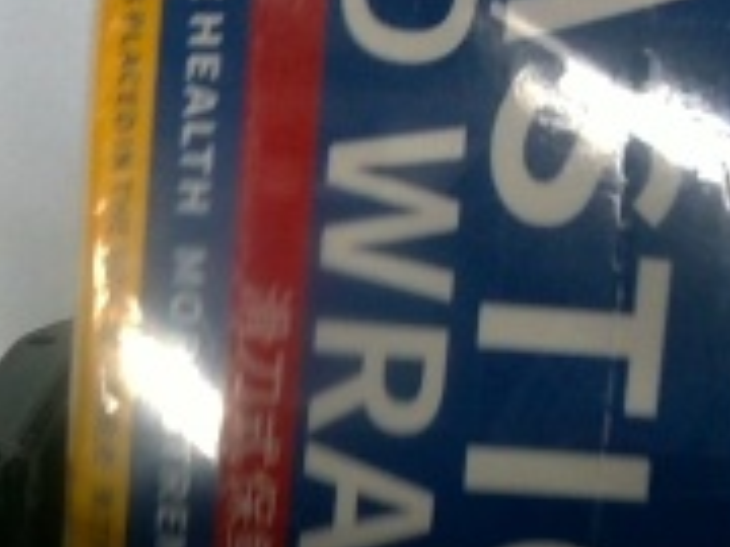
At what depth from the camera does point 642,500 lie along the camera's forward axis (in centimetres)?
5.9

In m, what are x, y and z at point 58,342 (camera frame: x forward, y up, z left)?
(0.085, -0.007, 0.031)

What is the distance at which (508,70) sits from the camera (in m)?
0.059

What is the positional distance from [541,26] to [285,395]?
0.029 metres

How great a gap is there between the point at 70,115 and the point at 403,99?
0.074 metres

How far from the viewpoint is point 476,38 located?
0.059m

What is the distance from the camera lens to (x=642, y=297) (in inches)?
2.33

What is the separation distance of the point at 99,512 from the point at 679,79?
0.156 ft

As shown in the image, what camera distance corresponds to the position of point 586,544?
59 millimetres

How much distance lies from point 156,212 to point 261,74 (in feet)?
0.037

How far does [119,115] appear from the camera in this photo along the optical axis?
0.058m

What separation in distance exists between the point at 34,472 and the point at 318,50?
39mm

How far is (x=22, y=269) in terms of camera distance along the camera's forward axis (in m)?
0.118

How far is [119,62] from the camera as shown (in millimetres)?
58

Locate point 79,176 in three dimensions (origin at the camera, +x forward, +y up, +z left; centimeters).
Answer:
(11.8, 1.3, 3.9)

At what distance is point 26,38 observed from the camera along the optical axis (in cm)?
11.7

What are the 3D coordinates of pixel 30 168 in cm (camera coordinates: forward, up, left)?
(11.8, 1.4, 4.6)

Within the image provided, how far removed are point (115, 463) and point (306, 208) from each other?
0.021m
